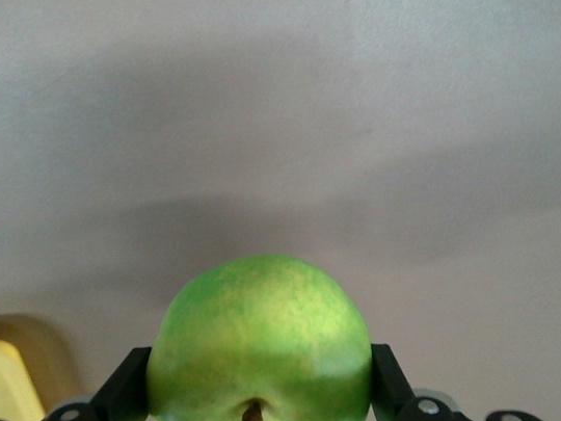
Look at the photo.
Q1. The apple @ (260,358) vs pixel (491,207), which is nearer the lens?
A1. The apple @ (260,358) is closer.

Q2. In this picture, how far from the camera is pixel (367,229) in centimeters? No need to be exact.
A2. Depth: 28 cm.

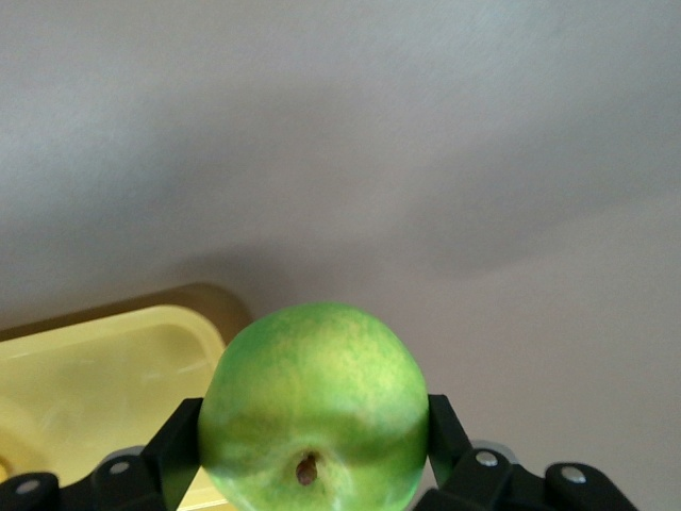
Q3. The apple @ (312,409) vs pixel (662,234), which is nearer the lens?
A3. The apple @ (312,409) is closer.

Q4. In this picture, how far from the camera is pixel (223,393) in centimeters? No need to be exact.
A4. Depth: 13 cm.

